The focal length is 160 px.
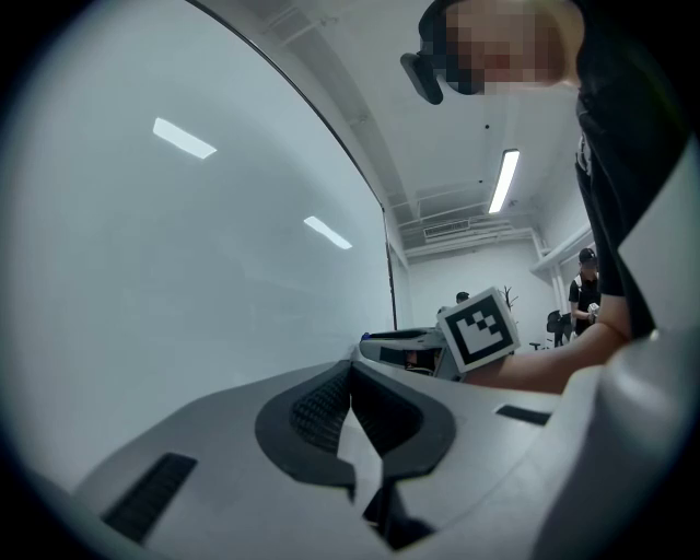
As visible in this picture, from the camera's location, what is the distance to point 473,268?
3.064 meters

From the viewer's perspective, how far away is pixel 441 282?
3296 millimetres

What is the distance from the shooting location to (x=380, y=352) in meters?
0.209

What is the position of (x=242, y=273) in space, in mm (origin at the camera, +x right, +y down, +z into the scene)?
(-89, -5, 121)

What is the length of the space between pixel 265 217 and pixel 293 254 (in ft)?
0.163

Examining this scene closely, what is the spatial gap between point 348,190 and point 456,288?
3.587 metres

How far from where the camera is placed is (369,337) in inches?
9.77

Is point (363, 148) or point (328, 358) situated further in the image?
point (363, 148)

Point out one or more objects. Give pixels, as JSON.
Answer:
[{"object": "whiteboard", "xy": [164, 273]}]

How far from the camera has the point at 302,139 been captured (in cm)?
21.3

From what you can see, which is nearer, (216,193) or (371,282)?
(216,193)

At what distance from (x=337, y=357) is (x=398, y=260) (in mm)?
2787

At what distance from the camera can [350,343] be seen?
250 millimetres

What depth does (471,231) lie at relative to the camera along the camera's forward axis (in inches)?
111.21

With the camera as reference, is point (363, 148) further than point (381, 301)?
Yes

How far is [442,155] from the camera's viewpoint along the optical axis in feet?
6.130

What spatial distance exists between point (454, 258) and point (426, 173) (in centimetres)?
199.2

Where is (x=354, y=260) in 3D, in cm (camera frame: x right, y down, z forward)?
(0.8, -3.7, 31.3)
